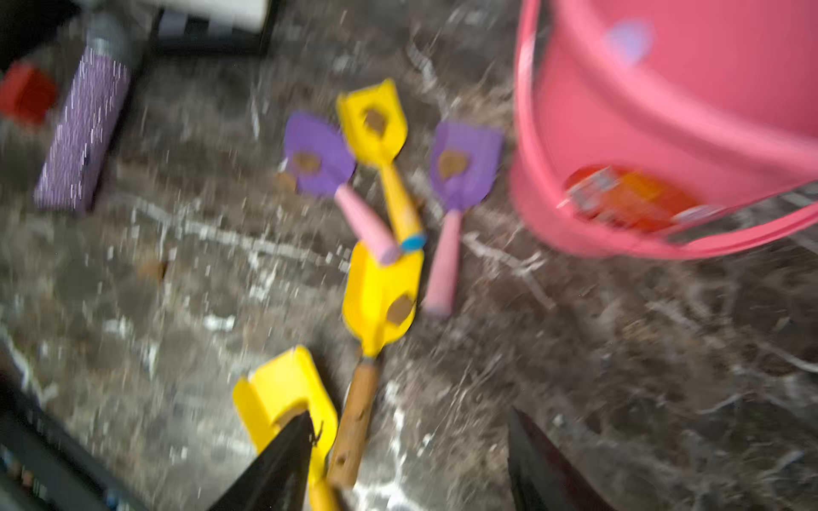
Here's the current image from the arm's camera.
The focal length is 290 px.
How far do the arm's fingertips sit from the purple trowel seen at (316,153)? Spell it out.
three hundred six millimetres
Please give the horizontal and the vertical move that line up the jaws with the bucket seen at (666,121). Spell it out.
right by one hundred fourteen millimetres, up by eighty-four millimetres
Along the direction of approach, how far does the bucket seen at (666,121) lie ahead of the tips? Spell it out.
seventy-eight millimetres
